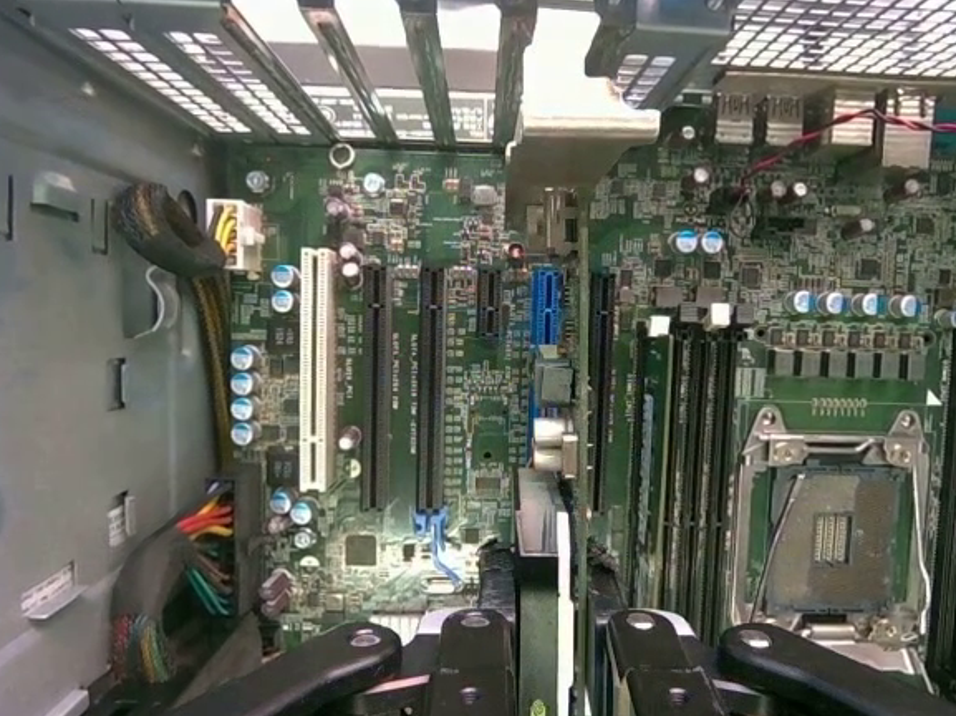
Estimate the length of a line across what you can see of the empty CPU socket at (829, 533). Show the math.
True span ≈ 7.4 cm
Edge pixels: (826, 615), (833, 431)
Span in the image = √((833 - 826)² + (615 - 431)²) = 184 px
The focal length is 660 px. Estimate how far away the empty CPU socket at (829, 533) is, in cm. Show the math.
Distance from the camera = focal length · true span / span in the image = 660 · 7.4 / 184 = 26.5 cm
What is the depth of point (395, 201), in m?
0.237
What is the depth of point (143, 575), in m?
0.180
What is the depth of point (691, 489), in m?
0.249
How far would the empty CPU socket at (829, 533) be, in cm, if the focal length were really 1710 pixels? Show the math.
Distance from the camera = focal length · true span / span in the image = 1710 · 7.4 / 184 = 68.8 cm
